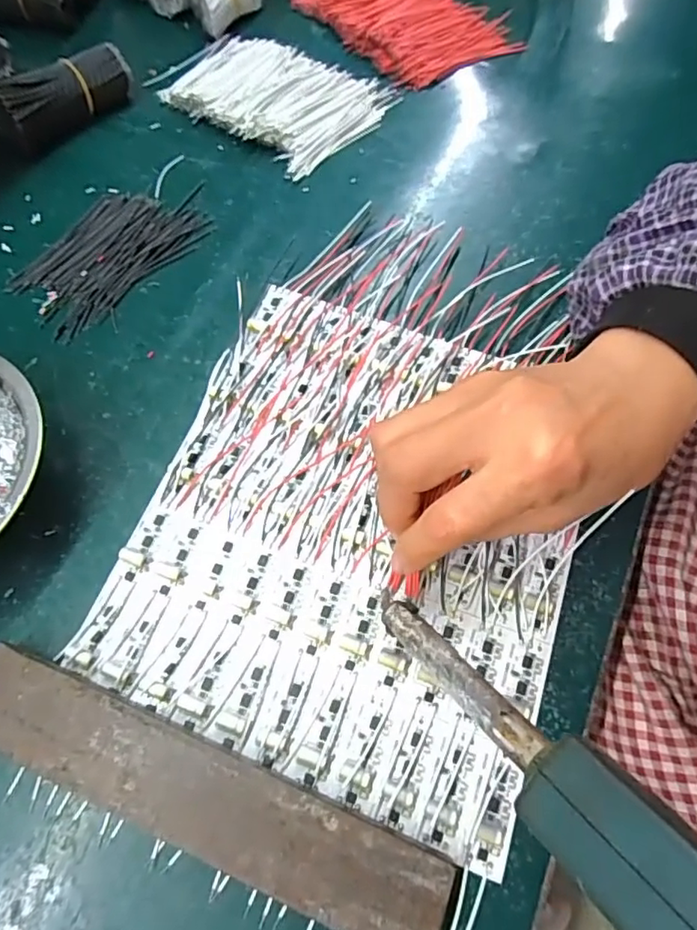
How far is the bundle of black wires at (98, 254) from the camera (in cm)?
34.1
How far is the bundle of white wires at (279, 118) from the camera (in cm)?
40.0
